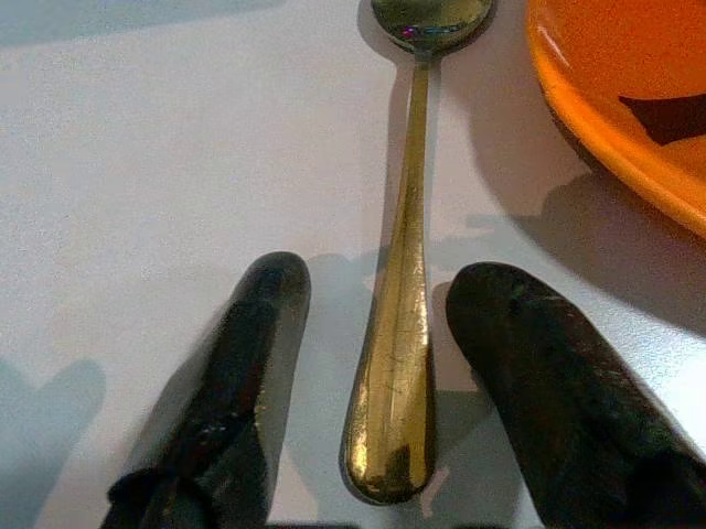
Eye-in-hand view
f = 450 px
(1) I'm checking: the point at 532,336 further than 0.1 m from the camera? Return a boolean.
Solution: false
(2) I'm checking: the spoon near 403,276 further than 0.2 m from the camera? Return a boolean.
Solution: false
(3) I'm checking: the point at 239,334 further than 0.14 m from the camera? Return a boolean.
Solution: false
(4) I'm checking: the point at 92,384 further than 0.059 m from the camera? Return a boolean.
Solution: true
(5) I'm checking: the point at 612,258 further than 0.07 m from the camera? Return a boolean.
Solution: true
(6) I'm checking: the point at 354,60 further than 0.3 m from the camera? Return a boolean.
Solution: false
